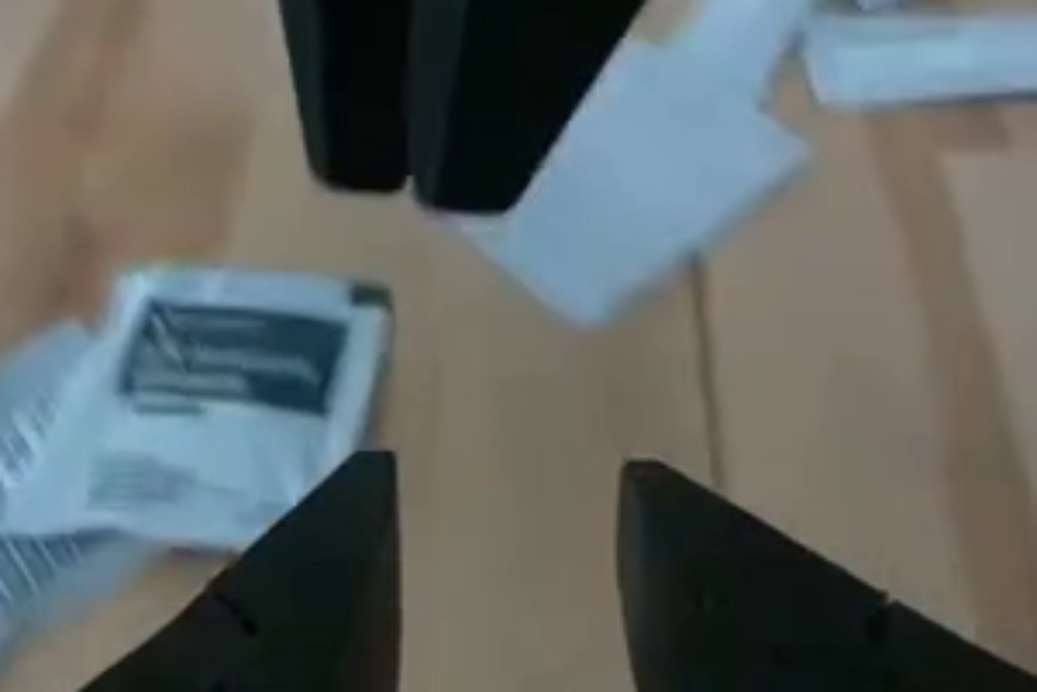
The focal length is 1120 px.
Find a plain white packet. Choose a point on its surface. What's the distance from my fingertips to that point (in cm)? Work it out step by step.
Where the fingertips would meet: pixel (519, 505), depth ≈ 11.0 cm
Plain white packet: pixel (218, 401), depth ≈ 18.3 cm
Forward = object depth - fingertip depth = 18.3 - 11.0 = 7.3 cm
Right of the fingertips ≈ -4.2 cm
Down from the fingertips ≈ -0.4 cm
Distance = sqrt(forward^2 + right^2 + down^2) = sqrt(7.3^2 + (-4.2)^2 + (-0.4)^2) = 8.4 cm
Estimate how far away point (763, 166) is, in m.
0.206
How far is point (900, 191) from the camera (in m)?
0.198
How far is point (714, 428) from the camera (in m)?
0.174
